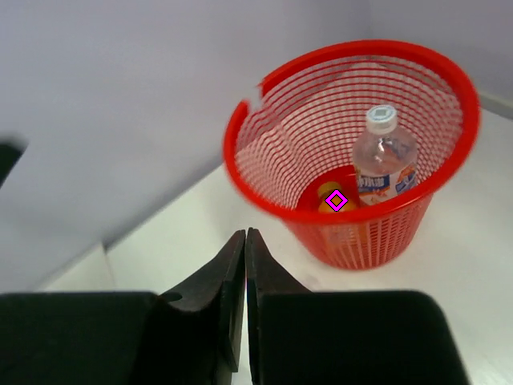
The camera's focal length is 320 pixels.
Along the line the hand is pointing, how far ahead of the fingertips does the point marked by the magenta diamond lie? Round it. approximately 21 cm
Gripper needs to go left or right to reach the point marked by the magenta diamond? right
